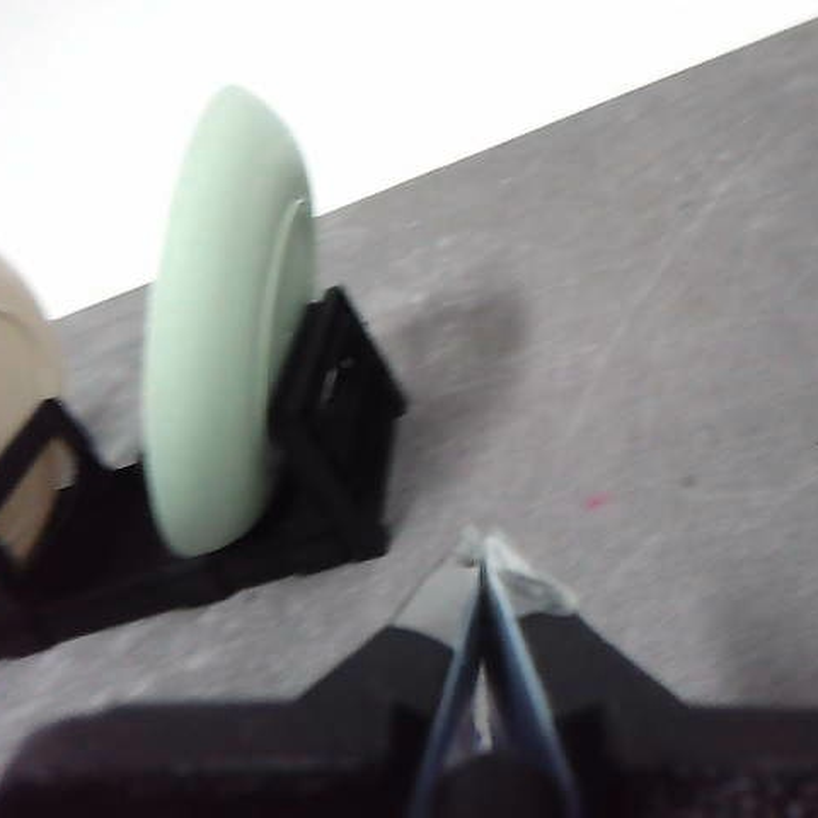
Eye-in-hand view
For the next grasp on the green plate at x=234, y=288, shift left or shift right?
left
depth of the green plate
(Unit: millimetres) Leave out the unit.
253
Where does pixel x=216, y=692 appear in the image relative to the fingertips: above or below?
below
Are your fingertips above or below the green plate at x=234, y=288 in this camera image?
below
